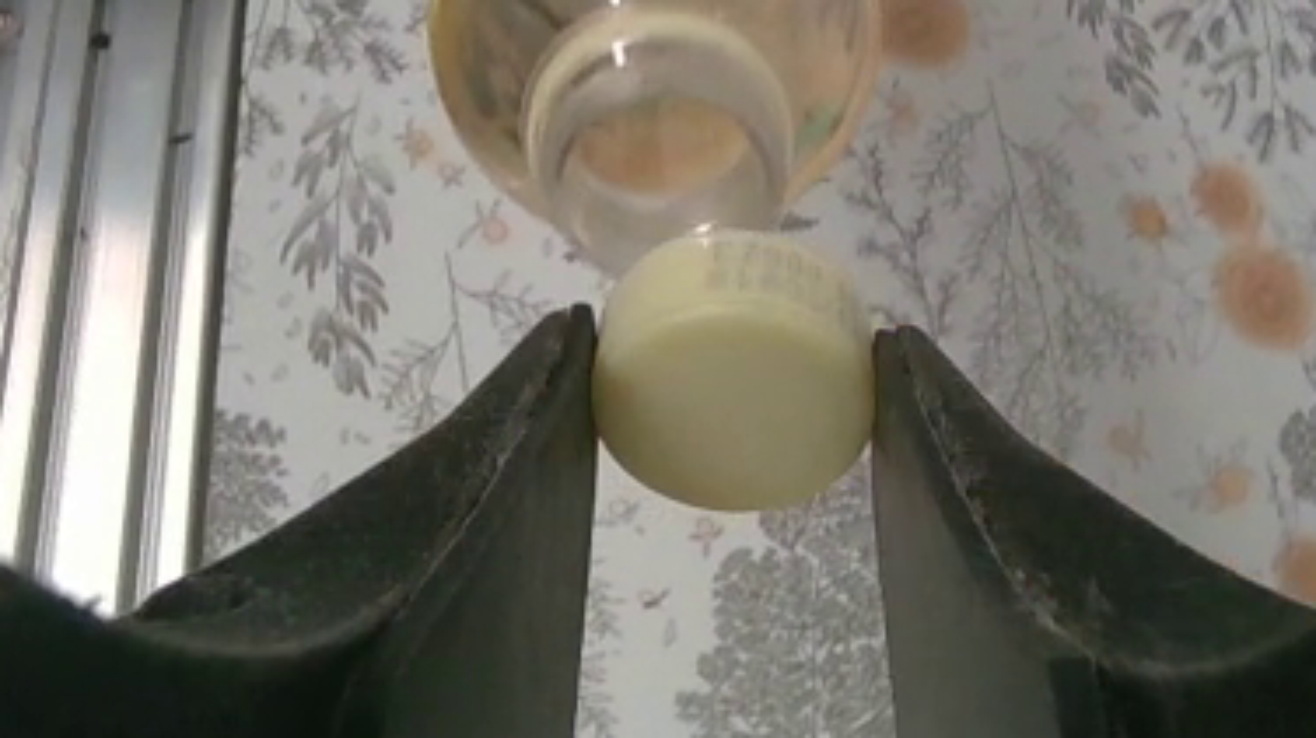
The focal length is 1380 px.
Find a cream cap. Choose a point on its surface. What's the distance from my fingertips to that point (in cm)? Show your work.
Where the fingertips would meet: at (736, 353), depth ~ 14.9 cm
Cream cap: at (729, 365), depth ~ 13.8 cm
Forward = object depth - fingertip depth = 13.8 - 14.9 = -1.1 cm
Right of the fingertips ~ -0.1 cm
Down from the fingertips ~ 0.0 cm
Distance = sqrt(forward**2 + right**2 + down**2) = sqrt((-1.1)**2 + (-0.1)**2 + 0.0**2) = 1.1 cm
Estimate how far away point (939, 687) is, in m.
0.098
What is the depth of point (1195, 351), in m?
0.511
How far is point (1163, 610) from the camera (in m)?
0.073
